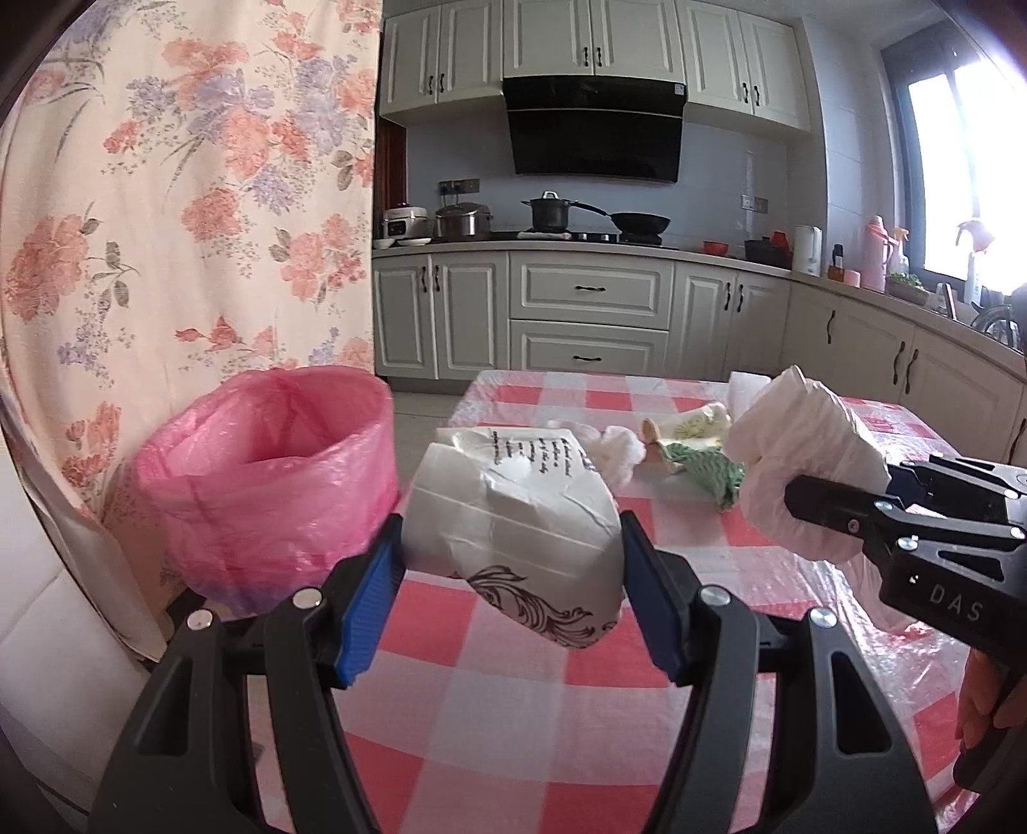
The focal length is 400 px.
> If I add a logo on one half, which half keeps it off the part of the pink bag seen at (269, 482), left or right?
1: left
2: right
2
> If this photo were printed and then turned round through a full circle, which side would the green cloth seen at (711, 470) be on, left or right?
1: right
2: left
1
